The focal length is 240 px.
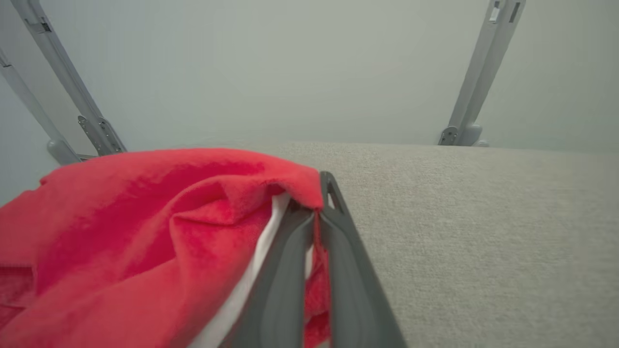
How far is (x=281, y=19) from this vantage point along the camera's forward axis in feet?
1.410

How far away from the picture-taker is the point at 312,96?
20.89 inches

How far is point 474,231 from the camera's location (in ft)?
0.600

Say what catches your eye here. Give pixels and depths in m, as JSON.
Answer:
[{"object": "plain pale wall", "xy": [290, 62], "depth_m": 0.484}]

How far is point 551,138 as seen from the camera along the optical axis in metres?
0.535

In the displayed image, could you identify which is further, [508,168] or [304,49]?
[304,49]

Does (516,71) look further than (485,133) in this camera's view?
No

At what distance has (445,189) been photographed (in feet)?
0.722

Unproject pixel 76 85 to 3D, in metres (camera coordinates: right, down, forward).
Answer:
(-0.533, -0.190, 0.514)

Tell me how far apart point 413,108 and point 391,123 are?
0.056 m

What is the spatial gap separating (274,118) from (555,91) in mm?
611

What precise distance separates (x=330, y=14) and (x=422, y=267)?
1.428 ft

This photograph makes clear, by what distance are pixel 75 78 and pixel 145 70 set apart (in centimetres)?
17.5

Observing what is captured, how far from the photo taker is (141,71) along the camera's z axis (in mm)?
498

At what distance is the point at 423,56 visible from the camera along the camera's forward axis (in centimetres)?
45.9

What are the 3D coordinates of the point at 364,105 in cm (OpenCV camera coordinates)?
(12.4, -14.2, 53.6)

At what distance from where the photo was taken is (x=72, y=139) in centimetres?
56.5

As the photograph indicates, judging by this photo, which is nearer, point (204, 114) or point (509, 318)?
point (509, 318)
